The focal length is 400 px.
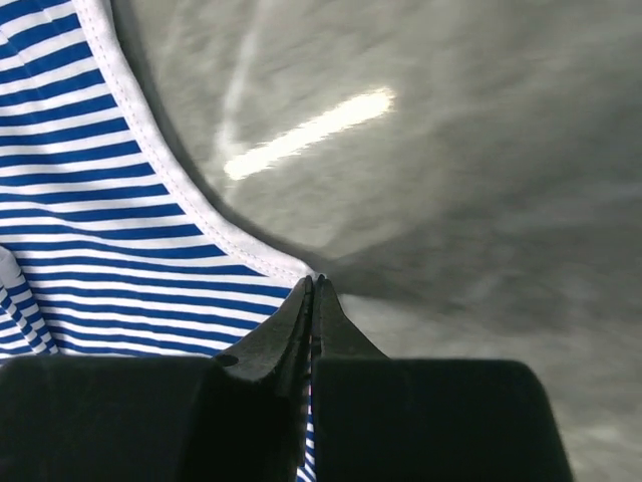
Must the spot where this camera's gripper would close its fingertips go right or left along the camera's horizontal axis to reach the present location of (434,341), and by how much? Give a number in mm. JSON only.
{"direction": "right", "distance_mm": 44}

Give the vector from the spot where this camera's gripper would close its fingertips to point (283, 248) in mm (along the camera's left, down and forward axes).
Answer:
(13, -15, 5)

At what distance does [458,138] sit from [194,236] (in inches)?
4.36

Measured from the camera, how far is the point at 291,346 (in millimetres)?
85

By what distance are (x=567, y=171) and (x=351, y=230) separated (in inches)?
2.69

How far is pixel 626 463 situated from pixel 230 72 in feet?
0.629

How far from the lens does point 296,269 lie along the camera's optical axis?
15.3 centimetres

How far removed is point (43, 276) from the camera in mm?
216

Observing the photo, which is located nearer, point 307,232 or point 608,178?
point 608,178

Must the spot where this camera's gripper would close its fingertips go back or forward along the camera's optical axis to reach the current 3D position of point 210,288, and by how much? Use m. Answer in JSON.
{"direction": "forward", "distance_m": 0.026}

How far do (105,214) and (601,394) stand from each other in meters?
0.207

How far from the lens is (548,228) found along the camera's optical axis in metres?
0.116

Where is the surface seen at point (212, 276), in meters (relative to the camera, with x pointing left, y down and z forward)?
(0.051, 0.016, 0.171)

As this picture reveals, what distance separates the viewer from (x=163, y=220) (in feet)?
0.549

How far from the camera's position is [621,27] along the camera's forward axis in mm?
93

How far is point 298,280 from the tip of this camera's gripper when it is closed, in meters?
0.009

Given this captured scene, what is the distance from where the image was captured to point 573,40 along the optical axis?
9.7 centimetres

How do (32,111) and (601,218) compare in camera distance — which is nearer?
(601,218)

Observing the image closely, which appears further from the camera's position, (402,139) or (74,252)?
(74,252)

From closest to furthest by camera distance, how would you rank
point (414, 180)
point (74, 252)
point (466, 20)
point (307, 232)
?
point (466, 20) < point (414, 180) < point (307, 232) < point (74, 252)

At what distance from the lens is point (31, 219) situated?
200 millimetres

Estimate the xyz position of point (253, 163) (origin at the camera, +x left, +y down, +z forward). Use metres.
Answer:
(0.028, -0.028, 0.145)

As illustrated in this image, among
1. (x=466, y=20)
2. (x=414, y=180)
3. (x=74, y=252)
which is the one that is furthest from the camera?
(x=74, y=252)

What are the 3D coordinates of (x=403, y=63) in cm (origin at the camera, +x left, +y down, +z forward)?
(-2.2, -5.1, 11.3)

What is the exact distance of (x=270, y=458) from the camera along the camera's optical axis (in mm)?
62

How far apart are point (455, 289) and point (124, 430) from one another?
0.119m

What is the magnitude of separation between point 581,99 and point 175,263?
0.528ft
